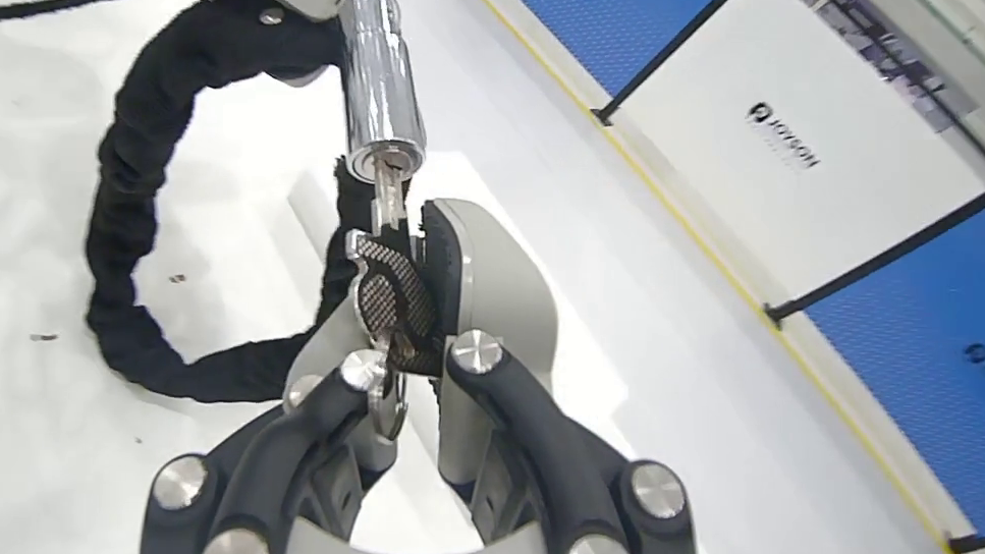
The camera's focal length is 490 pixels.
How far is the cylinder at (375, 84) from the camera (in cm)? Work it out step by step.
Physical size ≈ 1.8 cm
Edges: (344, 86), (413, 82)
Size in the image = √((413 - 344)² + (86 - 82)²) = 69 px
Depth = focal length · physical size / size in the image = 490 · 1.8 / 69 = 12.8 cm
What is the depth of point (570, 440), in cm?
7.2
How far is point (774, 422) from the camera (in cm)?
191.9
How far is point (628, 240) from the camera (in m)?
2.185
